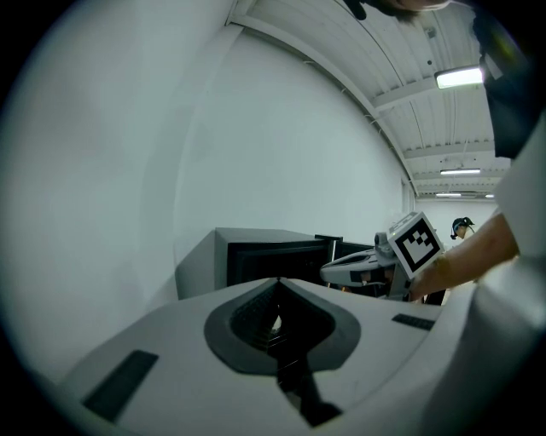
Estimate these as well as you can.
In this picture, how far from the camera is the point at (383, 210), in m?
I'd estimate 1.636 metres.

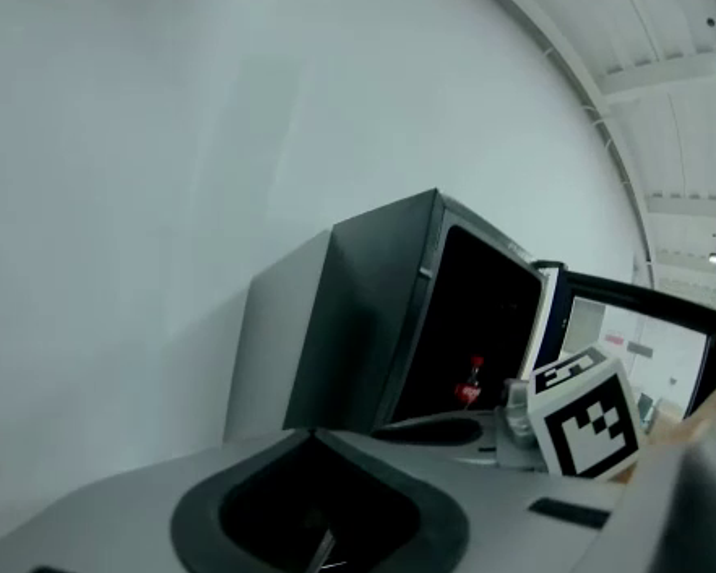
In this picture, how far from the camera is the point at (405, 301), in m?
I'd estimate 0.327 metres.

